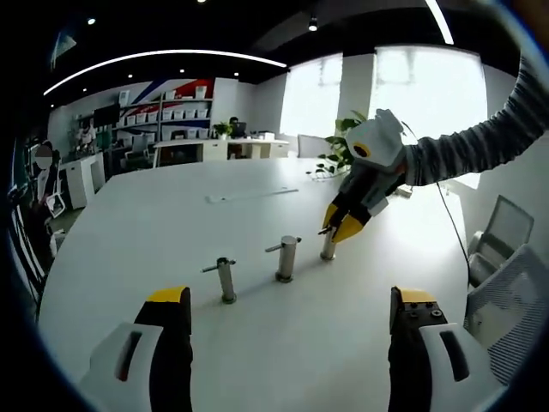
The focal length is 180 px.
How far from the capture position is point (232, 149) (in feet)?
12.725

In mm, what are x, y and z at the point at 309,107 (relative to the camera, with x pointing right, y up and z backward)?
(492, 2174, -3427)

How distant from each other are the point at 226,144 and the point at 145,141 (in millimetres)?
2861

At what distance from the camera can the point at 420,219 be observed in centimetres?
51.4

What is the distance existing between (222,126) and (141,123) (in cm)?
274.3

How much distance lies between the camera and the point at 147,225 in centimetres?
30.9

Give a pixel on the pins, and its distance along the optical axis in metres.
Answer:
(287, 258), 0.223 metres

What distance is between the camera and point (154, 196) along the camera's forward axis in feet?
1.453

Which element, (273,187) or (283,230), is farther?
(273,187)

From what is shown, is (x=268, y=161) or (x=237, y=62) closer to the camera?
(x=268, y=161)

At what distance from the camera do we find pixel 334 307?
0.202 meters

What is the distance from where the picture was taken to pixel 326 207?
1.663 feet

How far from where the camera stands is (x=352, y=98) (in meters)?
2.387

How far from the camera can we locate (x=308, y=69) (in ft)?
10.452

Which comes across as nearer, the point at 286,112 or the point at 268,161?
the point at 268,161

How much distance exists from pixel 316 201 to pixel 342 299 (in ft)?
1.182

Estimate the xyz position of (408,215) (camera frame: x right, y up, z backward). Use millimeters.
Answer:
(425, -21, -529)

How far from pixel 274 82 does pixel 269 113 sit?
95.1 centimetres
